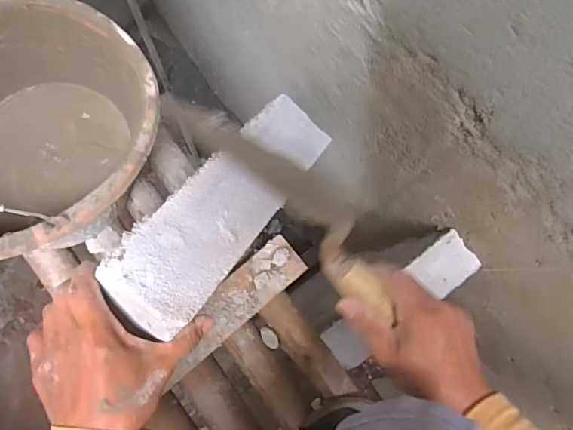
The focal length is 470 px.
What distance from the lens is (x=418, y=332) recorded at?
369 mm

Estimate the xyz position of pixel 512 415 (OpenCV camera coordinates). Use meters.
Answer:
(0.167, 0.148, 0.346)

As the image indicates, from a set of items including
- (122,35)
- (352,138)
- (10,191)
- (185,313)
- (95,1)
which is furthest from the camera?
(95,1)

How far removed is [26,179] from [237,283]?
0.285 m

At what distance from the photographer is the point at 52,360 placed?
12.58 inches

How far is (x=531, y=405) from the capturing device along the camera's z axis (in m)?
1.022

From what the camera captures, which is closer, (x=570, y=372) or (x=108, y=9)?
(x=570, y=372)

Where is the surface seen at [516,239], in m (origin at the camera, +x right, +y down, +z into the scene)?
(0.304, 0.032, 0.621)

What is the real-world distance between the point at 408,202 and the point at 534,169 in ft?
1.401

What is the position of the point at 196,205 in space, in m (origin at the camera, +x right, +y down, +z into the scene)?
(-0.074, -0.008, 0.384)

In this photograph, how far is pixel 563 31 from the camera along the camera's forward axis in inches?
14.13

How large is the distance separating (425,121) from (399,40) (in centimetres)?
11.8

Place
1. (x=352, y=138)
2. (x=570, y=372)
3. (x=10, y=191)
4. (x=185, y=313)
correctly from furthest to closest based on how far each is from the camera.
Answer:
1. (x=352, y=138)
2. (x=570, y=372)
3. (x=10, y=191)
4. (x=185, y=313)

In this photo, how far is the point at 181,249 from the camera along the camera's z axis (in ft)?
1.173

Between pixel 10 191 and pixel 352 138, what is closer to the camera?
pixel 10 191

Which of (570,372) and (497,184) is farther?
(570,372)

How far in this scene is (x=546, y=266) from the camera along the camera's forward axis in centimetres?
60.1

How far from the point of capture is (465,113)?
541mm

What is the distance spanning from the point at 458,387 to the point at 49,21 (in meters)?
0.520

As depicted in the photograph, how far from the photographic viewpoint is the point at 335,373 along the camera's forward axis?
0.607 metres

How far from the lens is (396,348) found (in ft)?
1.215

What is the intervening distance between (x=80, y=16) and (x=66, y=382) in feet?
1.183

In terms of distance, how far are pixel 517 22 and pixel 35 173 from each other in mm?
542
